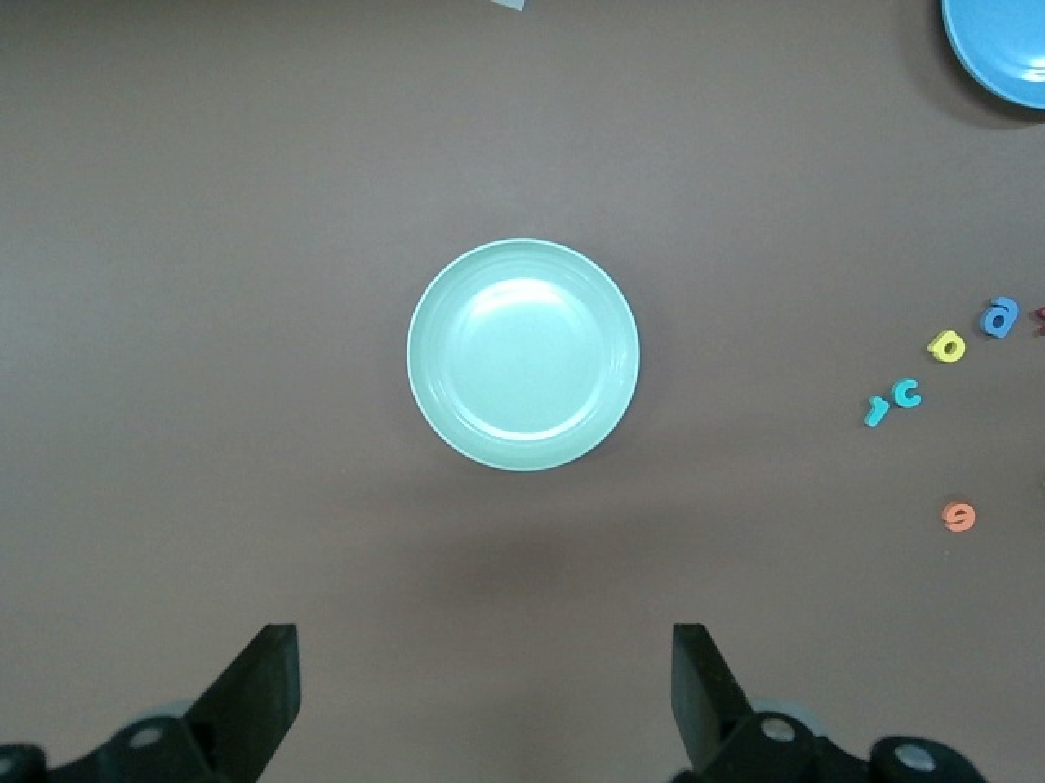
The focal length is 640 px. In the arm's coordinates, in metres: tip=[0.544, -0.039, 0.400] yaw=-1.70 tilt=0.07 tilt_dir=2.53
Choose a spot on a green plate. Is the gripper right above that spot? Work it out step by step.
Green plate: at (524, 335)
Where the gripper would land: (531, 400)
Offset right in the image ≈ -0.005 m
Offset up in the image ≈ 0.058 m
Image right, in the arm's axes = (cos(yaw), sin(yaw)) = (cos(-1.70), sin(-1.70)) = (-0.129, -0.992)
Image up, in the arm's axes = (-sin(yaw), cos(yaw)) = (0.992, -0.129)
Move = offset right × image right + offset up × image up = -0.005 × (-0.129, -0.992) + 0.058 × (0.992, -0.129) = (0.058, -0.003) m
Target = tip + move = (0.544, -0.039) + (0.058, -0.003) = (0.602, -0.042) m
Distance to move = √(0.058² + (-0.003)²) = 0.058 m
Lined up (within 0.02 m)? 0.058 ≥ 0.02, so no
